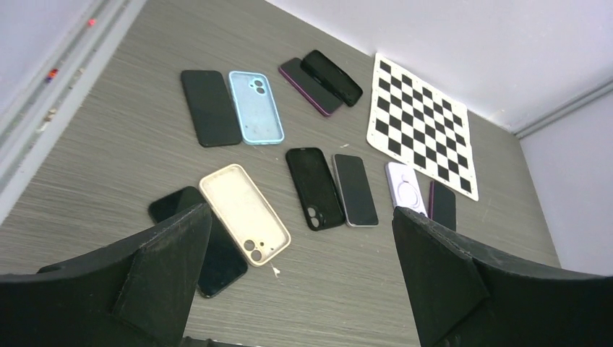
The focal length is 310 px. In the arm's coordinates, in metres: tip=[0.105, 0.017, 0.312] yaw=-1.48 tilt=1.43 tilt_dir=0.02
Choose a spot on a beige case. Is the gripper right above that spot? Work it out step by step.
Beige case: pixel (243, 210)
Going straight down, the gripper lands at: (192, 302)
Offset right in the image ≈ 0.051 m
Offset up in the image ≈ 0.132 m
Image right, in the arm's axes = (cos(yaw), sin(yaw)) = (cos(-1.48), sin(-1.48)) = (0.091, -0.996)
Image up, in the arm's axes = (-sin(yaw), cos(yaw)) = (0.996, 0.091)
Move = offset right · image right + offset up · image up = 0.051 · (0.091, -0.996) + 0.132 · (0.996, 0.091) = (0.136, -0.039) m
New position = tip + move = (0.105, 0.017) + (0.136, -0.039) = (0.241, -0.022) m
Distance to move = √(0.136² + (-0.039)²) = 0.141 m
Lined up (within 0.02 m)? 0.141 ≥ 0.02, so no
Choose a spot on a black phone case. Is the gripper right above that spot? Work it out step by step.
Black phone case: pixel (311, 176)
Going straight down, the gripper lands at: (192, 302)
Offset right in the image ≈ 0.165 m
Offset up in the image ≈ 0.217 m
Image right, in the arm's axes = (cos(yaw), sin(yaw)) = (cos(-1.48), sin(-1.48)) = (0.091, -0.996)
Image up, in the arm's axes = (-sin(yaw), cos(yaw)) = (0.996, 0.091)
Move = offset right · image right + offset up · image up = 0.165 · (0.091, -0.996) + 0.217 · (0.996, 0.091) = (0.231, -0.145) m
New position = tip + move = (0.105, 0.017) + (0.231, -0.145) = (0.336, -0.128) m
Distance to move = √(0.231² + (-0.145)²) = 0.273 m
Lined up (within 0.02 m)? 0.273 ≥ 0.02, so no
